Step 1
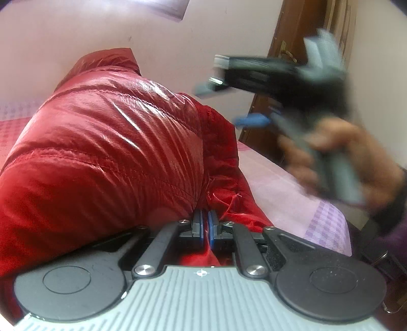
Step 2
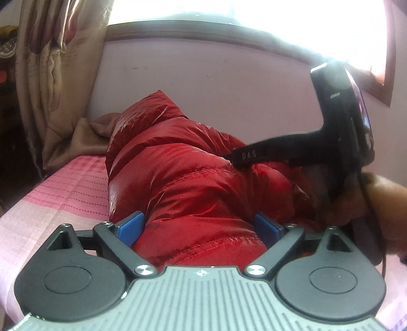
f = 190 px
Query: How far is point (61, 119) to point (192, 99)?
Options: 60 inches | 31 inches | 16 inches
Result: 16 inches
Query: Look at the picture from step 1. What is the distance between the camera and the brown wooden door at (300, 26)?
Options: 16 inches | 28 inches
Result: 28 inches
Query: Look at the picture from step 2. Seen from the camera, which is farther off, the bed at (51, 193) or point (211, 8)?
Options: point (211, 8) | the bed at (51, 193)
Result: point (211, 8)
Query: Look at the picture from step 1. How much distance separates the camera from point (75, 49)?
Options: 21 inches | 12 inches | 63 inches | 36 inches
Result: 12 inches
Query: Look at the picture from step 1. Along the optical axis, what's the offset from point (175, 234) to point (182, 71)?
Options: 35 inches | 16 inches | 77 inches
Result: 16 inches
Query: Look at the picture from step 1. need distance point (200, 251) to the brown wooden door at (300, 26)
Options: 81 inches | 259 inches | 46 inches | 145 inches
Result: 46 inches
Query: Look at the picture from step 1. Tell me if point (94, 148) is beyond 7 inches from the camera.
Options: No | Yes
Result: No
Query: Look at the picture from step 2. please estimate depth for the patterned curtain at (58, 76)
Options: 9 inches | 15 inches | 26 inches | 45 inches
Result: 15 inches
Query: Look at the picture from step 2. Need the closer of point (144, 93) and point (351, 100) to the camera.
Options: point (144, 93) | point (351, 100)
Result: point (351, 100)
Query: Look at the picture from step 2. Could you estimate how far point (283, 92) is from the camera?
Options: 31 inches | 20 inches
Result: 20 inches
